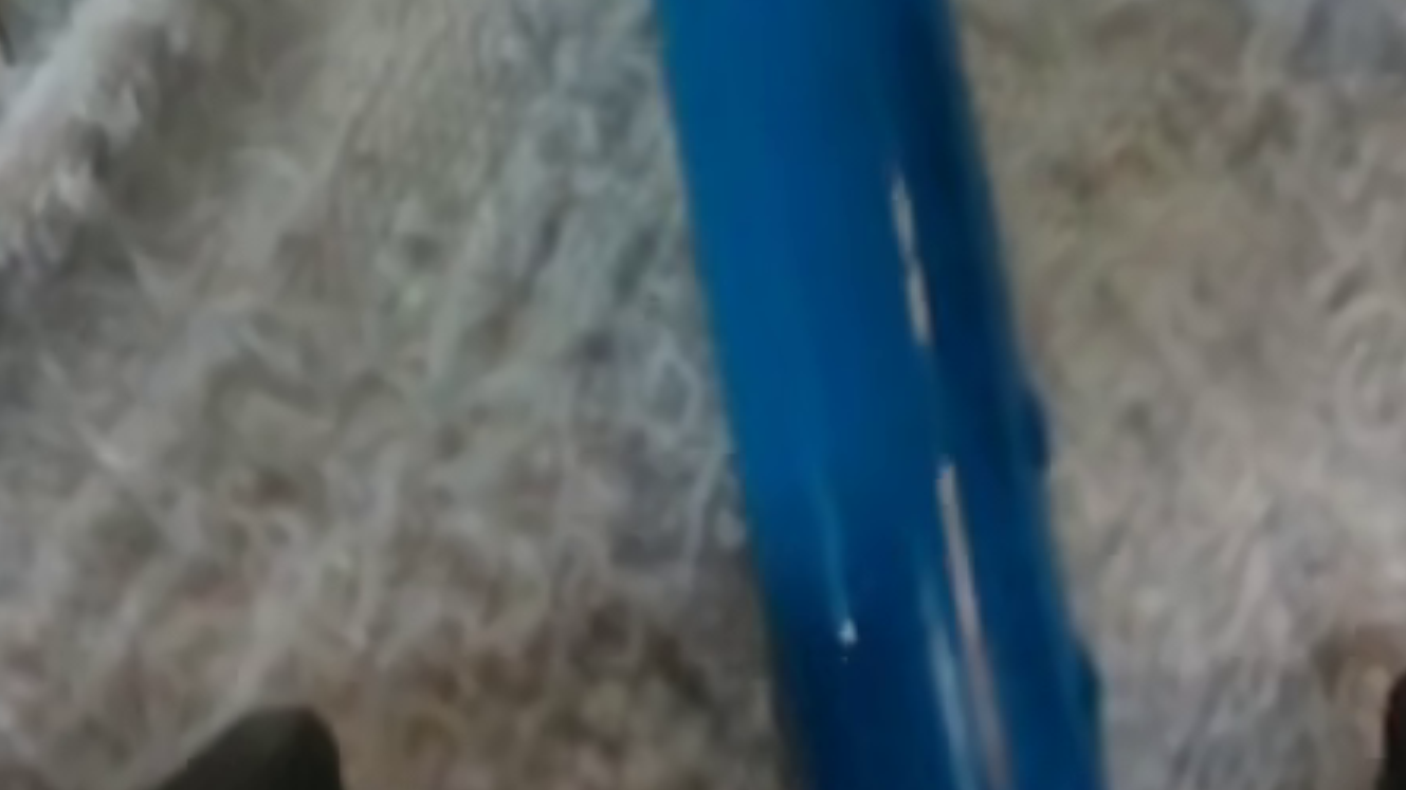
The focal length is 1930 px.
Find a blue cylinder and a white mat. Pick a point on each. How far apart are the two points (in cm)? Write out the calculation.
Blue cylinder: pixel (880, 391), depth ≈ 11.1 cm
White mat: pixel (366, 487), depth ≈ 12.4 cm
Gap in the image plane ≈ 3.3 cm
Depth gap = 12.4 − 11.1 = 1.3 cm
Straight-line distance = √(gap in the image plane² + depth gap²) = √(3.3² + 1.3²) = 3.5 cm
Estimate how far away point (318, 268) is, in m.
0.124
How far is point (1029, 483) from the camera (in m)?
0.114
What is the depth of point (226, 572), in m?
0.123
